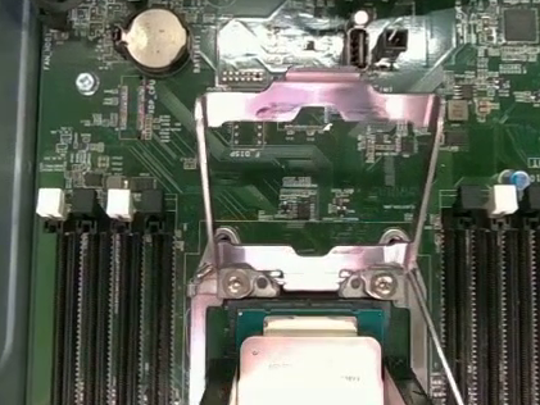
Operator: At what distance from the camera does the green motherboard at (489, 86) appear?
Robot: 16.8 centimetres
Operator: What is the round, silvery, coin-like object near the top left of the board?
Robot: It is a coin cell battery.
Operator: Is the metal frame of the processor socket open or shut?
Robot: The metal frame is open, swung up away from the socket.
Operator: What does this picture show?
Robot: It shows a green computer motherboard seen from above, with a processor at its socket, a raised metal frame, and black memory slots on both sides.
